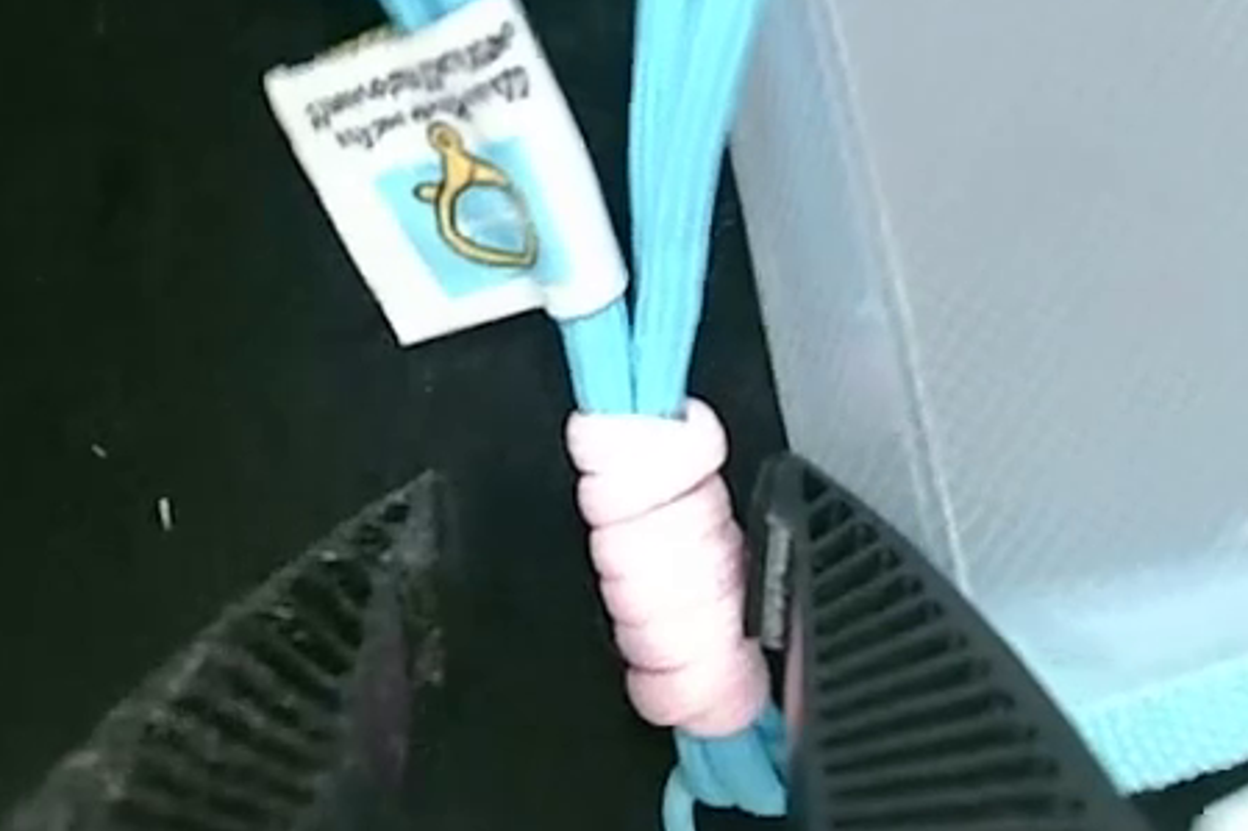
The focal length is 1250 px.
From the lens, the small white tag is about 12.2 cm away.
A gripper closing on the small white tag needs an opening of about 2.7 cm.
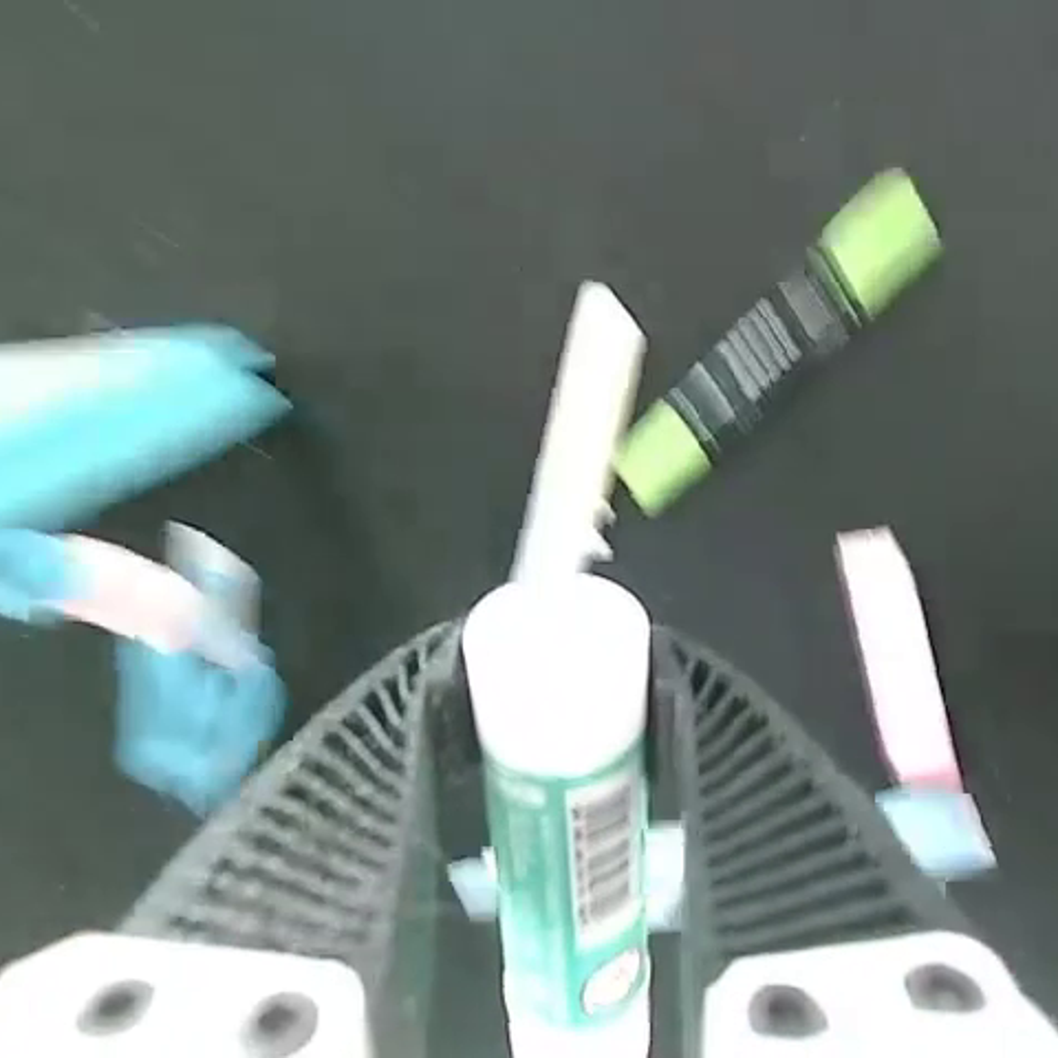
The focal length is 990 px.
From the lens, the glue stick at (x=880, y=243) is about 31.7 cm away.
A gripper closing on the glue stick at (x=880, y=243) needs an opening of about 2.7 cm.
